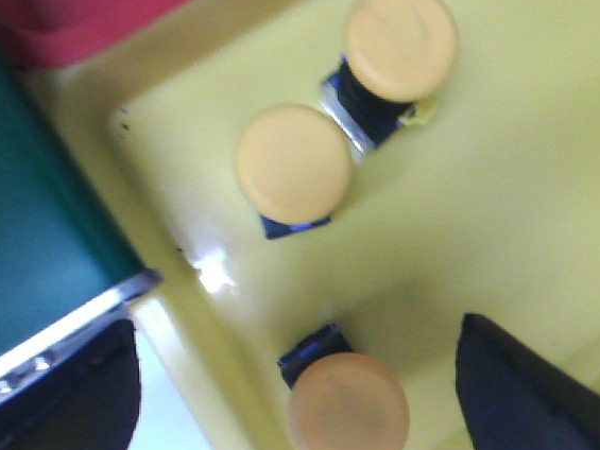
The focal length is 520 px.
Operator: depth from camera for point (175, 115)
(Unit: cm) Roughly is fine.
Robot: It's 24 cm away.
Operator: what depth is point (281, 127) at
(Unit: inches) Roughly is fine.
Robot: I'd estimate 7 in.
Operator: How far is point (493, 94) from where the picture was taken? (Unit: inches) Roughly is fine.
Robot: About 10 in.
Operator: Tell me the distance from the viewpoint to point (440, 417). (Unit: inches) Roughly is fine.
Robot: Around 9 in.
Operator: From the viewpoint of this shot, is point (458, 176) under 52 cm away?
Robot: yes
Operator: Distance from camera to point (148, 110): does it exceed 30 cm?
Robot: no
